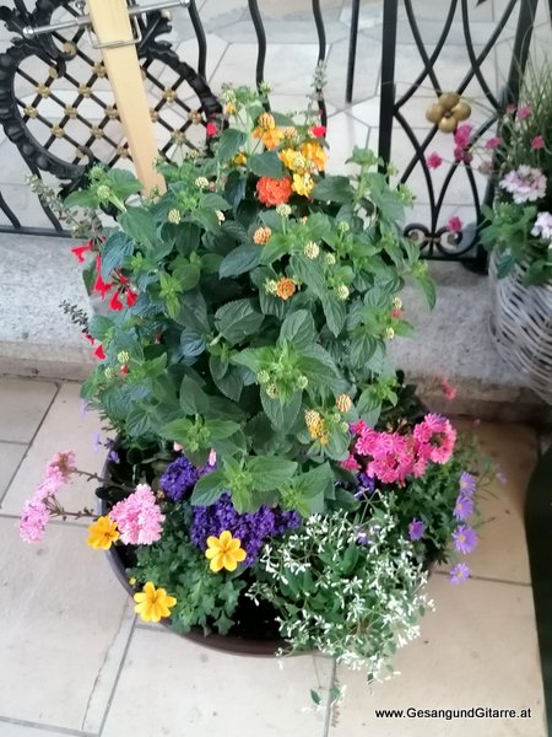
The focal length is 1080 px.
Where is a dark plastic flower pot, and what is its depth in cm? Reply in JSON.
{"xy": [195, 631], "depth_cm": 121.8}
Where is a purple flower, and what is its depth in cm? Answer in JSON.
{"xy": [241, 525], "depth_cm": 118.6}
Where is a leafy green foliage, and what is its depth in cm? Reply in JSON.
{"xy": [250, 308], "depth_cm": 99.4}
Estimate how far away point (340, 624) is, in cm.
117.4
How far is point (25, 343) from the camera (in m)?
1.56
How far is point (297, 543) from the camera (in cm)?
119.9
